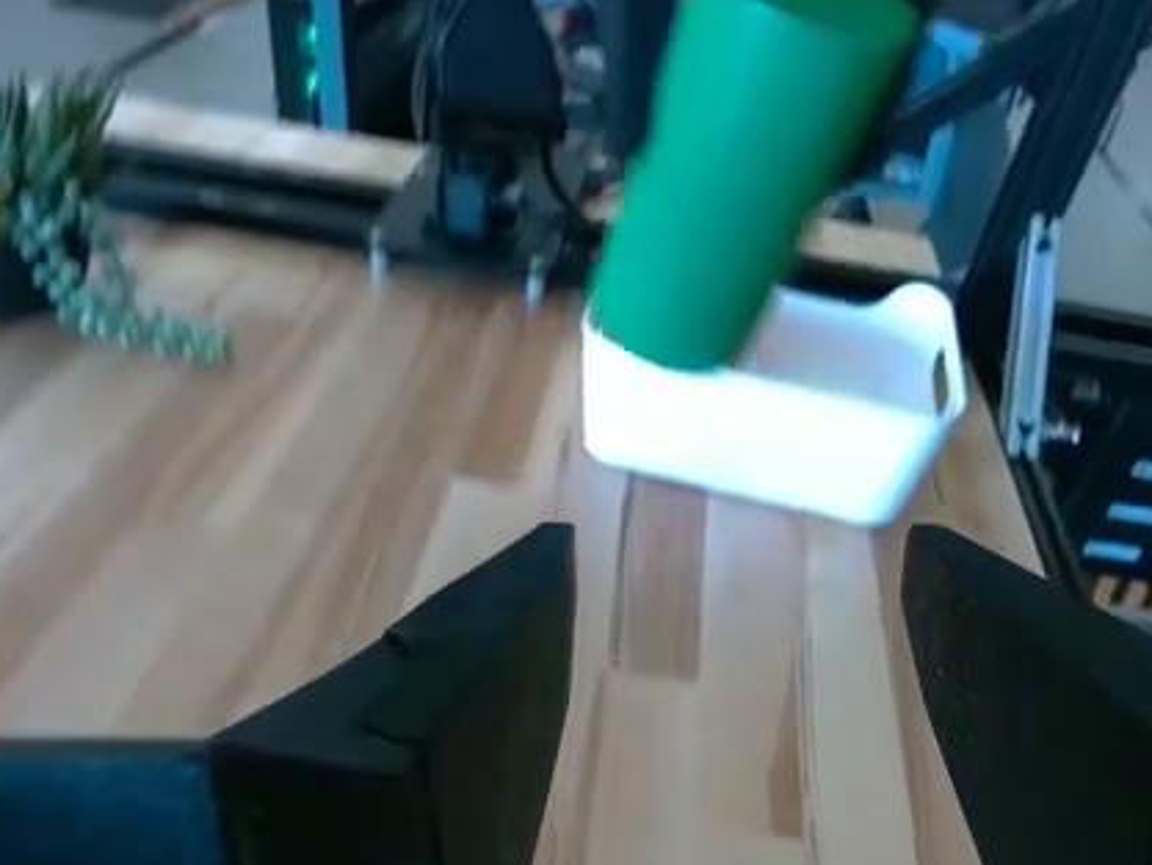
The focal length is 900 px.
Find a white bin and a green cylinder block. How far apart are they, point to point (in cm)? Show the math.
White bin: at (808, 432), depth ≈ 44.5 cm
Green cylinder block: at (794, 37), depth ≈ 11.0 cm
Offset across the image ≈ 7.6 cm
Depth offset = 44.5 - 11.0 = 33.5 cm
Straight-line distance = √(offset across the image² + depth offset²) = √(7.6² + 33.5²) = 34.4 cm
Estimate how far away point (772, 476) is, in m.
0.47
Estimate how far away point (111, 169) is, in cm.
63.2
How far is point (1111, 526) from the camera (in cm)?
71.7
